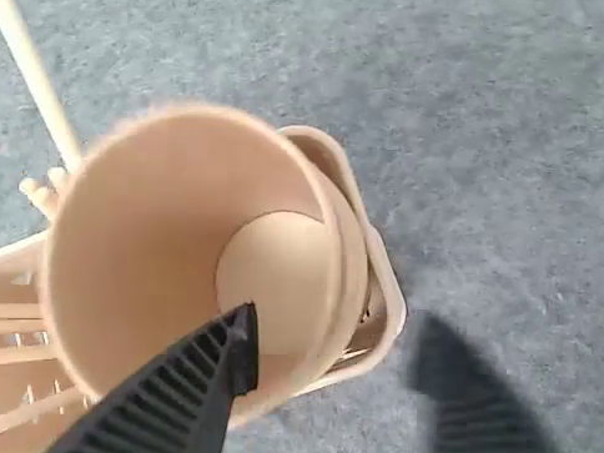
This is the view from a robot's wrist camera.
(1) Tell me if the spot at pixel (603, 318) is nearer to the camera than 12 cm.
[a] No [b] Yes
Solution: [a] No
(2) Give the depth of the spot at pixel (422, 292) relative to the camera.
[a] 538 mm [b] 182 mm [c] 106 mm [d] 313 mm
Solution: [d] 313 mm
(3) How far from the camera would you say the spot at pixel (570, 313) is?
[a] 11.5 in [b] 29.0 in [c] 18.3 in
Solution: [a] 11.5 in
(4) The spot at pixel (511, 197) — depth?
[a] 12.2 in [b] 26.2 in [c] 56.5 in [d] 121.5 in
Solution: [a] 12.2 in
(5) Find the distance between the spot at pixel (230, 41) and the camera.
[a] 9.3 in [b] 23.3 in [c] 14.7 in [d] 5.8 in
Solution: [c] 14.7 in
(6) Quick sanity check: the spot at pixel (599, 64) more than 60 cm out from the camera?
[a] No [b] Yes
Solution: [a] No
